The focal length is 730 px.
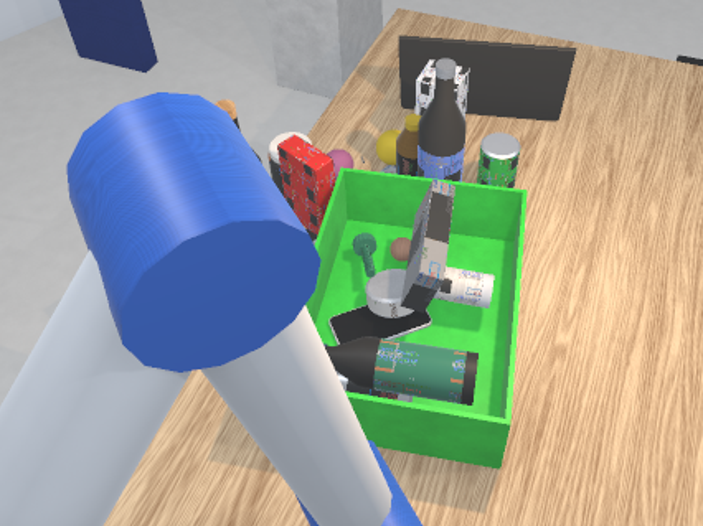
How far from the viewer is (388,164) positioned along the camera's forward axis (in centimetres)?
132.7

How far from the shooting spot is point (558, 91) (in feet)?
4.362

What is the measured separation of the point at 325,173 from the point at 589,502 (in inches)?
23.17

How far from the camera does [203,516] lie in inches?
37.62

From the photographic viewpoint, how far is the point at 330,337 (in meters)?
1.110

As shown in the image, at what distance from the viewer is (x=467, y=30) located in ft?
5.349

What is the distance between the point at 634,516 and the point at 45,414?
2.579 feet

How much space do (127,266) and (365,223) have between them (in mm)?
932

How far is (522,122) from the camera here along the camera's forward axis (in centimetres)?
141.3

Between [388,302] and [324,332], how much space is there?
0.113 metres

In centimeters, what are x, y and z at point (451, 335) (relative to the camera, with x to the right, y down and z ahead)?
(15.0, 10.7, 110.2)

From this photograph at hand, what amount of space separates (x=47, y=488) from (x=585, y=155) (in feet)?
3.860

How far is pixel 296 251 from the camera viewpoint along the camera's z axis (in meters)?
0.362

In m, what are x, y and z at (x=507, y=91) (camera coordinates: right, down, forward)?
(0.299, -0.327, 1.354)

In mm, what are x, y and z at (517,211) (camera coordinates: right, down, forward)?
(267, -82, 1157)

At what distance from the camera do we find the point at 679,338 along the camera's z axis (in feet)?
3.555

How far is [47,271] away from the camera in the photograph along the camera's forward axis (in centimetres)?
231.9
